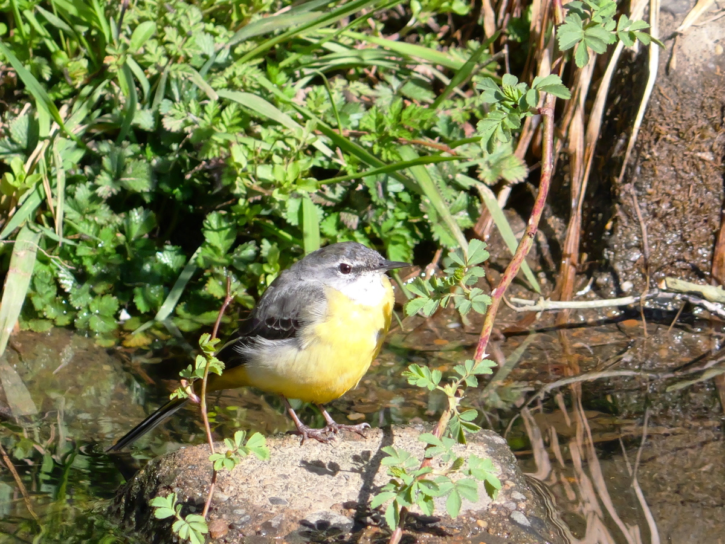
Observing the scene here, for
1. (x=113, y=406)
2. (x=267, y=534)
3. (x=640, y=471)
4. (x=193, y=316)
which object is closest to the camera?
(x=267, y=534)

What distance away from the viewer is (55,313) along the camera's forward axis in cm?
577

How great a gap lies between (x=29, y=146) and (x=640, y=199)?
474 centimetres

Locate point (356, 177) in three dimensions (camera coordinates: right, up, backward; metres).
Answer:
(-0.04, 0.67, -5.56)

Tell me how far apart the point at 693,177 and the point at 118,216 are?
4.53 metres

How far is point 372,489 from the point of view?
373 centimetres

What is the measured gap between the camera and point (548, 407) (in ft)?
16.4

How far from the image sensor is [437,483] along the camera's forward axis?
296 cm

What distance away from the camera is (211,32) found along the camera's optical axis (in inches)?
242

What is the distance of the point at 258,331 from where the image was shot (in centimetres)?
481

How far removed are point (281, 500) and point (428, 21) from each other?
4927mm

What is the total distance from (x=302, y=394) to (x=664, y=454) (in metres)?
2.08

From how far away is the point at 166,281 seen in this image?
5949mm

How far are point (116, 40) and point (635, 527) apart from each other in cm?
487

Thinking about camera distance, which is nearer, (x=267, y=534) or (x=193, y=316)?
(x=267, y=534)

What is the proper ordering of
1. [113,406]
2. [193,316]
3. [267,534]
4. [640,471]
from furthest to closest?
[193,316] → [113,406] → [640,471] → [267,534]

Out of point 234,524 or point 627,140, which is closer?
point 234,524

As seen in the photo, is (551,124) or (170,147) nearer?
(551,124)

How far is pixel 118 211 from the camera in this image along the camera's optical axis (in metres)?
6.06

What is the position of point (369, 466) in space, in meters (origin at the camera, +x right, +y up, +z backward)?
(0.04, -0.98, -3.93)

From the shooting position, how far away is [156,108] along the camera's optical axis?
595 cm

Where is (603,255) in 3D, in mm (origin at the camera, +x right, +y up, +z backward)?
(1974, 136, -6387)

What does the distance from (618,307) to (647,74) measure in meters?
1.82
